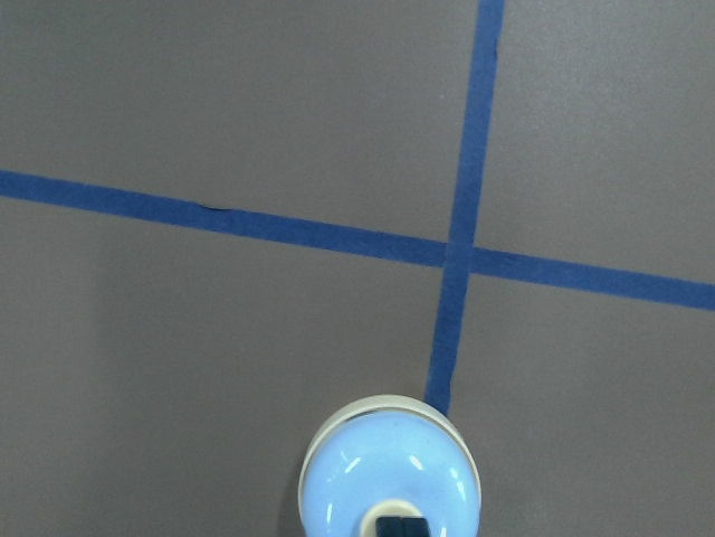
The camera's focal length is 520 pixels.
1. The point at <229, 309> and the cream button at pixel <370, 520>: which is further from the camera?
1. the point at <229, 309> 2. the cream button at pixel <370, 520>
1.
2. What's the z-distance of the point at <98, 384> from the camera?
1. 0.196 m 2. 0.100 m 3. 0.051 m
1.
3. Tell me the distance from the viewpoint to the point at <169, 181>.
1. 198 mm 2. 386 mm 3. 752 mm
1.
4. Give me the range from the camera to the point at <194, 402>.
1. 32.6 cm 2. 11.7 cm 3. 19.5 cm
3.
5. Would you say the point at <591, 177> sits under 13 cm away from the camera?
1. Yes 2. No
2.
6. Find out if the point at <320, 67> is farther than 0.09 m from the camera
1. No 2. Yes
2.
